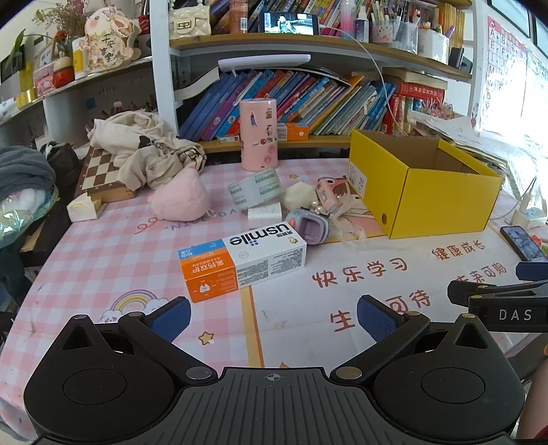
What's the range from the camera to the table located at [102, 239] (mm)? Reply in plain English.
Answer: Along the camera's viewing axis, the table located at [102, 239] is 376 millimeters out.
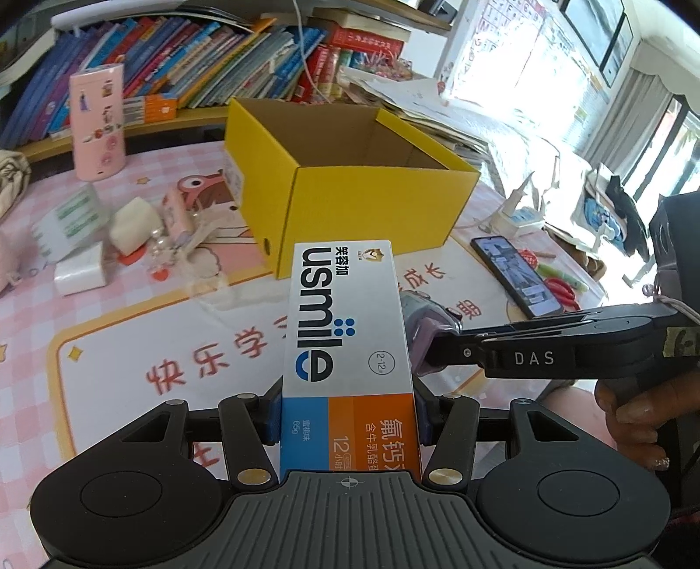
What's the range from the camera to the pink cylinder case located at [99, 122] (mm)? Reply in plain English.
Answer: Along the camera's viewing axis, the pink cylinder case located at [99, 122] is 284 millimeters out.
